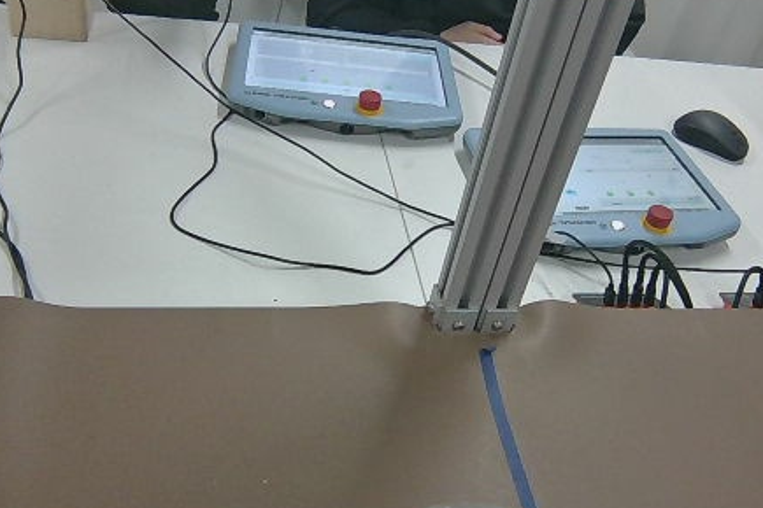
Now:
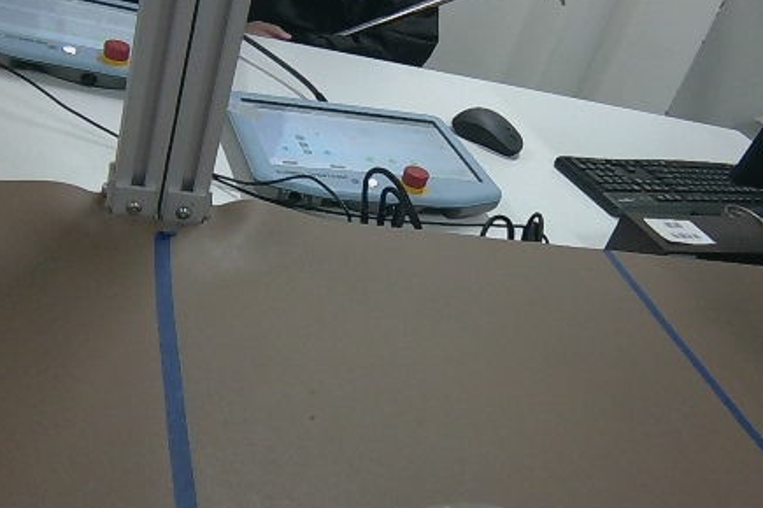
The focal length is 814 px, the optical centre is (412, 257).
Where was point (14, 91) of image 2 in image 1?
[289, 153]
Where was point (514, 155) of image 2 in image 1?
[740, 159]
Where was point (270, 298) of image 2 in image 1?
[584, 410]
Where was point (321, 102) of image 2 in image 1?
hidden
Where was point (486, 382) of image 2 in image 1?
out of view
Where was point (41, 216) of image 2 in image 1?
[386, 340]
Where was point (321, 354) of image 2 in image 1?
[639, 470]
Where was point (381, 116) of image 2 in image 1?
[611, 137]
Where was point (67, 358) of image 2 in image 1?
[446, 493]
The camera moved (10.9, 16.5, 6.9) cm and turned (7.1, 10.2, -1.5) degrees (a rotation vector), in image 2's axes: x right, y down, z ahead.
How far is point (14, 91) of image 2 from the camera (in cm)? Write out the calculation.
In image 1: (289, 153)
Lens distortion: small
Without the rotation = (289, 153) rotated by (-7.1, -10.2, 1.5) degrees = (138, 247)
Shift in y = 247 - 91 = 156 px
Pixels from centre = 247 - 257 = -10 px
Depth = (focal length · move down - pixels from centre · move ahead) / shift = (814 · 16.5 - (-10) · 6.9) / 156 = (13431 - (-69)) / 156 = 13500 / 156 = 86.5 cm
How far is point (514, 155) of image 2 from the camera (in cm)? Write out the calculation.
In image 1: (740, 159)
Lens distortion: small
Without the rotation = (740, 159) rotated by (-7.1, -10.2, 1.5) degrees = (581, 269)
Shift in y = 269 - 155 = 114 px
Pixels from centre = 269 - 257 = 12 px
Depth = (focal length · move down - pixels from centre · move ahead) / shift = (814 · 16.5 - 12 · 6.9) / 114 = (13431 - 82.8) / 114 = 13348.2 / 114 = 117.1 cm
